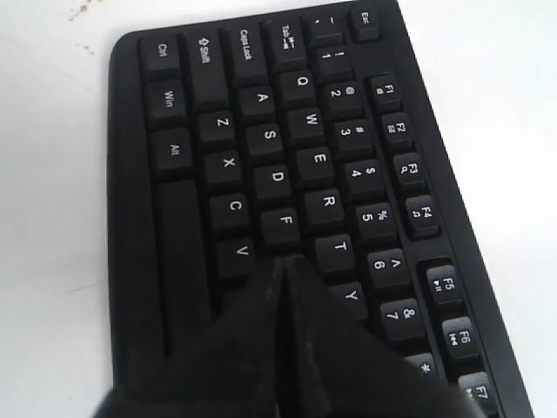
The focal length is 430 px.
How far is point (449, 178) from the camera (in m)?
0.18
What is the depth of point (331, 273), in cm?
16.5
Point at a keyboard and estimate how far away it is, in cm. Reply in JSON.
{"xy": [271, 134], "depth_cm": 18.3}
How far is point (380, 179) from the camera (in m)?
0.18
